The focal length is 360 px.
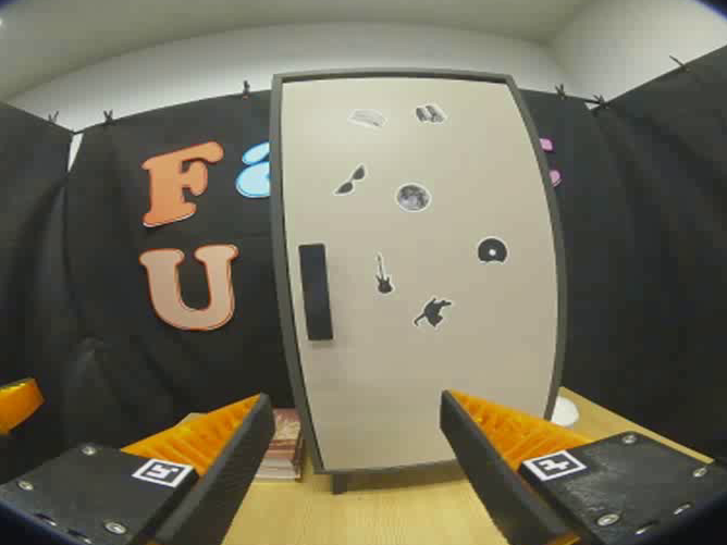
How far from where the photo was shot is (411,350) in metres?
0.464

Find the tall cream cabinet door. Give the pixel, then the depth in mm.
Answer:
(418, 268), 461 mm

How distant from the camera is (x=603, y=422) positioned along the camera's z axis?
662 millimetres

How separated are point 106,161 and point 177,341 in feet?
2.507

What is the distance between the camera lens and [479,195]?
1.518 ft

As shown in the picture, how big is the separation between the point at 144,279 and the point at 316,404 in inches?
32.06

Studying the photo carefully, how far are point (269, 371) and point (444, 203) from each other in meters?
0.822

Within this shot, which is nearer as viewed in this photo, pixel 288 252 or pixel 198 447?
pixel 198 447

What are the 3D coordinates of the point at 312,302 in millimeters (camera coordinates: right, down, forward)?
(-65, 45, 441)

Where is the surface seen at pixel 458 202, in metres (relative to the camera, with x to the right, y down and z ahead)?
(0.134, -0.110, 0.462)

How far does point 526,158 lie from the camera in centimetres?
46.4

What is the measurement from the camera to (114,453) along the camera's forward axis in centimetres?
6.8

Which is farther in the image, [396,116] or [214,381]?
[214,381]

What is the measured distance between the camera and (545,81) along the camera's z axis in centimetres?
165.0

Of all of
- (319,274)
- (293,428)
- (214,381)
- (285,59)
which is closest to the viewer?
(319,274)

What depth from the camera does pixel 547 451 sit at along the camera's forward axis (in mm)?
85

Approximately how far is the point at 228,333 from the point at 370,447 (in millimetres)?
681

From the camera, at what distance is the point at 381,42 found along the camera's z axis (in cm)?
146.4
